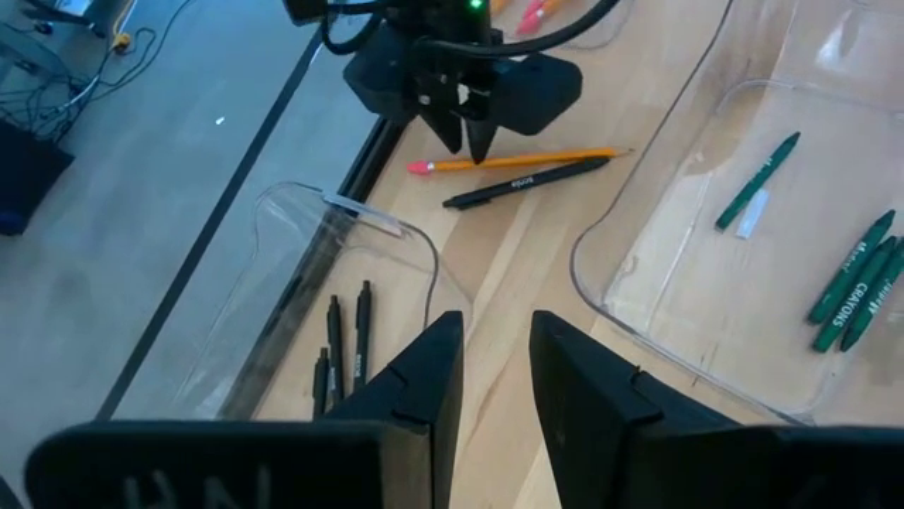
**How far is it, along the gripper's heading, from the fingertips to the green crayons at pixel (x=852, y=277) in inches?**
6.8 in.

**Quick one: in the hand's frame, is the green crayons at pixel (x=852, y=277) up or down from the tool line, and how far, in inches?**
Down by 2.1 in.

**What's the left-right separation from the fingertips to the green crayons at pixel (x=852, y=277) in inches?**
Right by 9.6 in.

